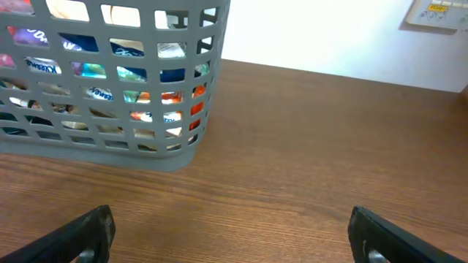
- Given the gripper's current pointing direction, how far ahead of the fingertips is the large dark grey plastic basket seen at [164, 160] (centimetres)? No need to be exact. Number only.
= 17
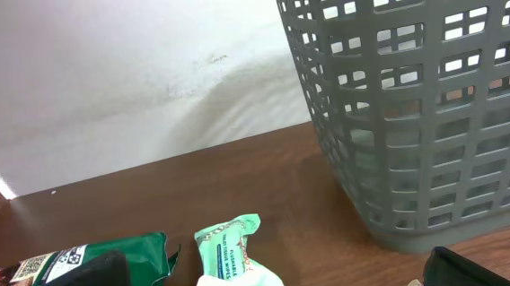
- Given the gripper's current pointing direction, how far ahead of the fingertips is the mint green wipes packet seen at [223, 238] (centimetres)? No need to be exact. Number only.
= 17
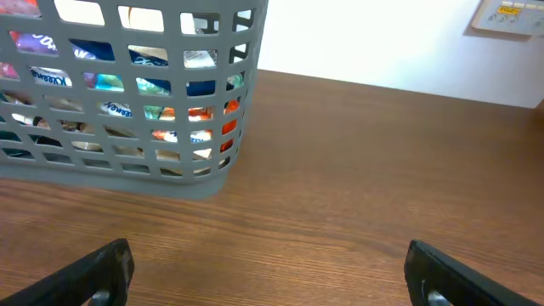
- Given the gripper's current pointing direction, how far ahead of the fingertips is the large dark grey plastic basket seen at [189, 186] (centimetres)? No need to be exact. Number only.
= 17
